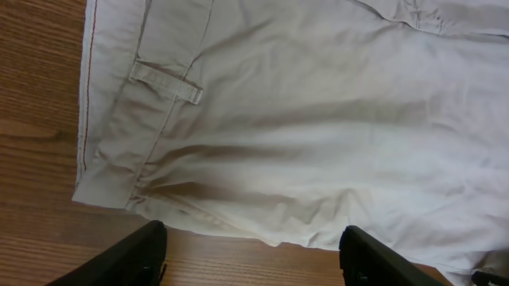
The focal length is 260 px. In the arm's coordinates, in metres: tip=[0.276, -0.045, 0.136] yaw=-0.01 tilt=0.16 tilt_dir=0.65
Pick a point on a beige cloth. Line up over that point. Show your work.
Beige cloth: pixel (306, 118)
Going straight down, the gripper lands at: (235, 128)
Gap right in the picture: about 0.061 m
Gap up in the picture: about 0.008 m
Picture right, in the arm's axes = (cos(yaw), sin(yaw)) = (cos(-0.01), sin(-0.01)) = (1.000, -0.010)
Picture up, in the arm's axes = (-sin(yaw), cos(yaw)) = (0.010, 1.000)
Move = gap right * picture right + gap up * picture up = 0.061 * (1.000, -0.010) + 0.008 * (0.010, 1.000) = (0.061, 0.007) m
Goal = tip + move = (0.276, -0.045) + (0.061, 0.007) = (0.337, -0.038) m
Length of the move = sqrt(0.061^2 + 0.007^2) = 0.061 m
Lined up already (within 0.02 m)? 0.061 >= 0.02, so no
